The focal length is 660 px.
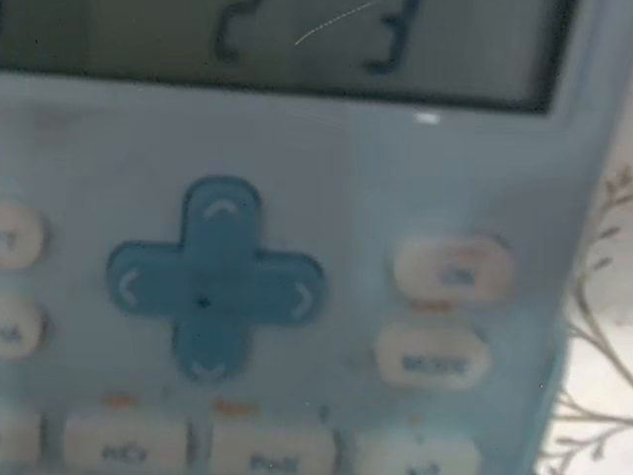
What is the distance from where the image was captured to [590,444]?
14.2 cm

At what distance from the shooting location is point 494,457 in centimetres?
8.5

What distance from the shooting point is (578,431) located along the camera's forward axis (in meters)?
0.140

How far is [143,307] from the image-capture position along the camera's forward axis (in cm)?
6.8

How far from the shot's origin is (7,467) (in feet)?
0.246
